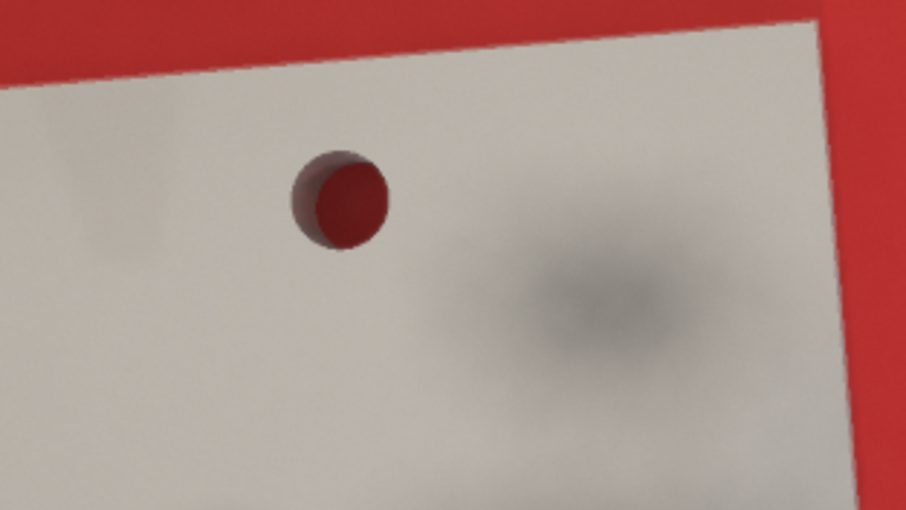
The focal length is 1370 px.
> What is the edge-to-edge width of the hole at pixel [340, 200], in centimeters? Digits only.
1.1
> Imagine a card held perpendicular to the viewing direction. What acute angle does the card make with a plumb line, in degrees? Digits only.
83
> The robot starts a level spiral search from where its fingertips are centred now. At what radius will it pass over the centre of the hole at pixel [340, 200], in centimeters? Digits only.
5.4
